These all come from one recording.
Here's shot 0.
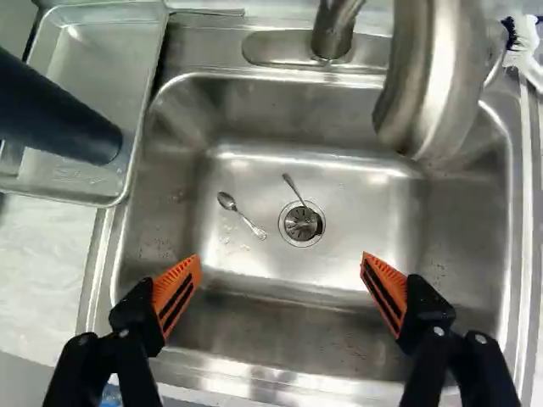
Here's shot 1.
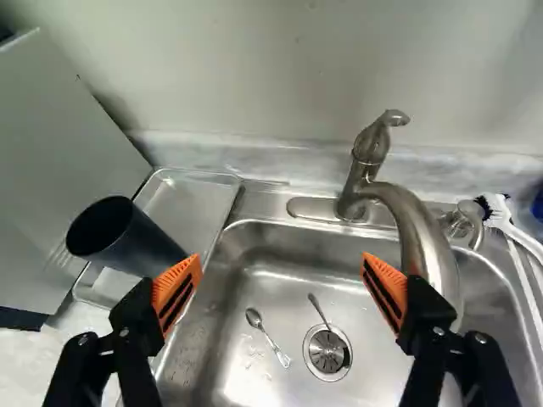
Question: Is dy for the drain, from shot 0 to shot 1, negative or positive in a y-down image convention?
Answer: Positive

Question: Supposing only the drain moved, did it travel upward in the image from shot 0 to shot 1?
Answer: No

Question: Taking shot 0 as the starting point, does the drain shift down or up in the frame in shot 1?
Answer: Down

